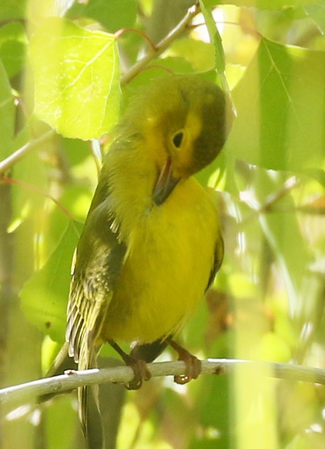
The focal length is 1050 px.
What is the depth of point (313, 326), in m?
0.343
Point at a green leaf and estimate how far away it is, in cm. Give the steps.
Position in the image: (51, 288)
Endpoints: (41, 330), (69, 222)
Size in the image = sqrt((69 - 41)**2 + (330 - 222)**2) = 112 px
Actual size ~ 3.3 cm
Depth = focal length * actual size / size in the image = 1050 * 3.3 / 112 = 30.9 cm
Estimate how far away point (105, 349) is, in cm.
33.3
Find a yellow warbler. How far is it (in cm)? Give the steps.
Position in the image: (149, 228)
Endpoints: (86, 431), (186, 75)
Size in the image = sqrt((186 - 86)**2 + (431 - 75)**2) = 370 px
Actual size ~ 10.8 cm
Depth = focal length * actual size / size in the image = 1050 * 10.8 / 370 = 30.6 cm
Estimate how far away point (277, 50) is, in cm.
27.9
